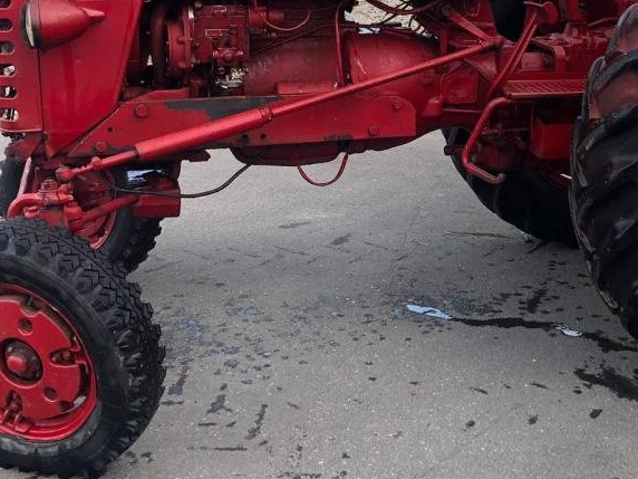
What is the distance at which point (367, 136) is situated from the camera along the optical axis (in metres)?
3.54

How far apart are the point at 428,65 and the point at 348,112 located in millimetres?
301

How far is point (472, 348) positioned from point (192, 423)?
3.21 ft

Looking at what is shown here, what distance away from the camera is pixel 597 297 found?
404cm

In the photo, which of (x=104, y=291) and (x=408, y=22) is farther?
(x=408, y=22)

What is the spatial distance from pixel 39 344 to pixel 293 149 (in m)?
1.04

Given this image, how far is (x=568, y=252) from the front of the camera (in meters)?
4.55

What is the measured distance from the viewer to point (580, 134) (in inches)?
120

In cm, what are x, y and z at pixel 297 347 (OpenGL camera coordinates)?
(-7, -37, -379)

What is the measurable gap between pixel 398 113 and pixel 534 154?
0.56 m

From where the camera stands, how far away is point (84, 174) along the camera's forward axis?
134 inches

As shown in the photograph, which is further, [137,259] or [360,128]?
[137,259]

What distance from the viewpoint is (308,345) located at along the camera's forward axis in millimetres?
3800

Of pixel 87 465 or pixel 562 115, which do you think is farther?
pixel 562 115

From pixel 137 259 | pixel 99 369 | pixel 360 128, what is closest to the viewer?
pixel 99 369

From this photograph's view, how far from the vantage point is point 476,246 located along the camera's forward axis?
15.4 feet

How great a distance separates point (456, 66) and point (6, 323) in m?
1.59

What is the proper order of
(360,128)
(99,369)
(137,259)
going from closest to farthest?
(99,369), (360,128), (137,259)

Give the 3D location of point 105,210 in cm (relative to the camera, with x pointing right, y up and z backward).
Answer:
(-65, 9, -349)

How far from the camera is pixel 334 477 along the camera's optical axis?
299 cm

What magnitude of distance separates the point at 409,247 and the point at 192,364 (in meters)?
1.33

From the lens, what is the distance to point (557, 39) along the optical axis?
3.58 meters

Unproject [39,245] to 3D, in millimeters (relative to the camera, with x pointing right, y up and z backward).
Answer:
(-717, -9, -2954)
